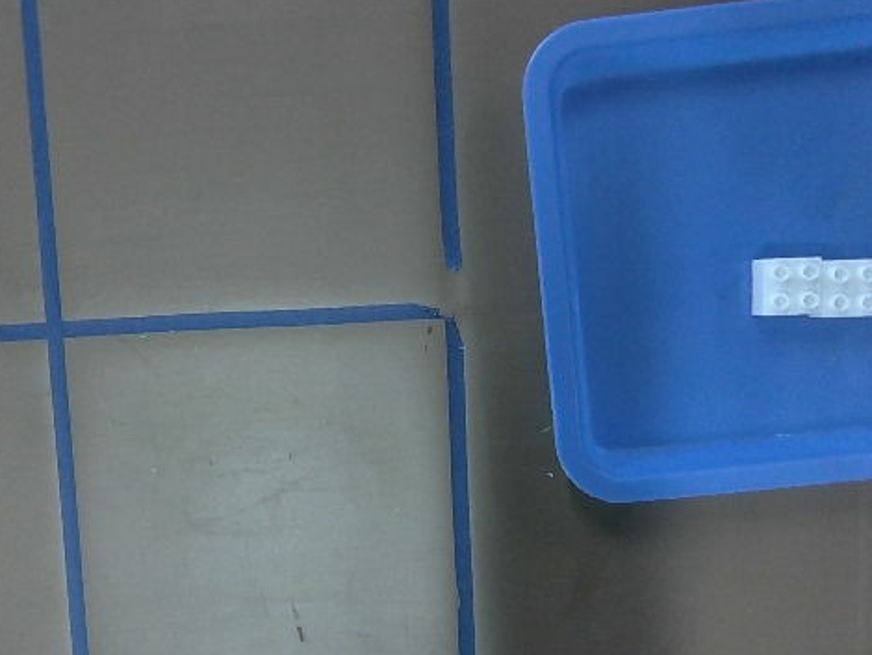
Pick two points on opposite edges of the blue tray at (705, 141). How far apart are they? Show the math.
Physical size ≈ 26.6 cm
Opposite edges: (756, 3), (801, 483)
Apparent size = √((801 - 756)² + (483 - 3)²) = 482 px
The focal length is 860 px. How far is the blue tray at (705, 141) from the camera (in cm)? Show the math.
Depth = focal length · physical size / apparent size = 860 · 26.6 / 482 = 47.5 cm
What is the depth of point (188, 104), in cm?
51.0
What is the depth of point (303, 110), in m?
0.508
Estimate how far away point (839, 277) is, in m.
0.482
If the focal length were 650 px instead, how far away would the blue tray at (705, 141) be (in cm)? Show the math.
Depth = focal length · physical size / apparent size = 650 · 26.6 / 482 = 35.9 cm
